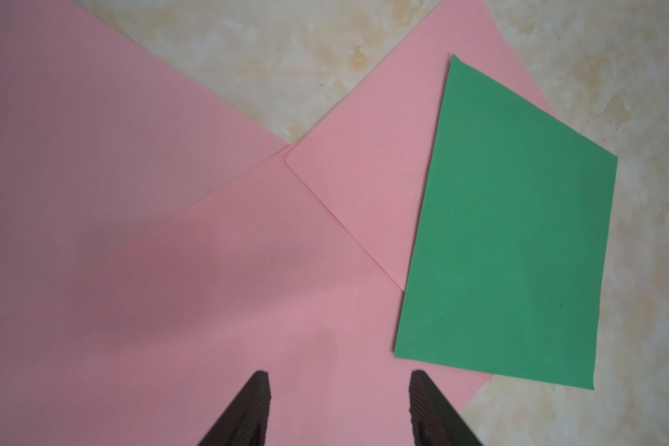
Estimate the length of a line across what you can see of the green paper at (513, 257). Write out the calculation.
True span ≈ 18.9 cm
Endpoints: (493, 373), (539, 109)
Apparent span = sqrt((539 - 493)^2 + (373 - 109)^2) = 268 px
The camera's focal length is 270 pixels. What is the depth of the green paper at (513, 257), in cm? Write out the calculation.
Distance = focal length * true span / apparent span = 270 * 18.9 / 268 = 19.0 cm
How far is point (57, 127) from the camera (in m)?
0.114
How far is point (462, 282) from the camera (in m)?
0.179
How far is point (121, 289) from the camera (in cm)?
11.9
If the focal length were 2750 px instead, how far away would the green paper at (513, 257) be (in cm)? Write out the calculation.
Distance = focal length * true span / apparent span = 2750 * 18.9 / 268 = 193.9 cm
